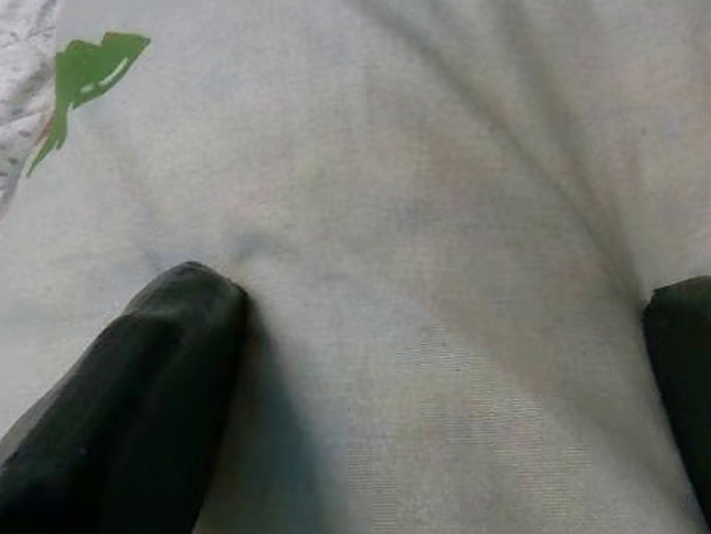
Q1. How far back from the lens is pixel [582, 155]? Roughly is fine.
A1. 10 cm.

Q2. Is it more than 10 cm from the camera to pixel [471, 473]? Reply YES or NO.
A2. NO.

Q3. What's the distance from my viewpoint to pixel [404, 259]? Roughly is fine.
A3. 9 cm.

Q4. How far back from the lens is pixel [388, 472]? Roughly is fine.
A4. 8 cm.

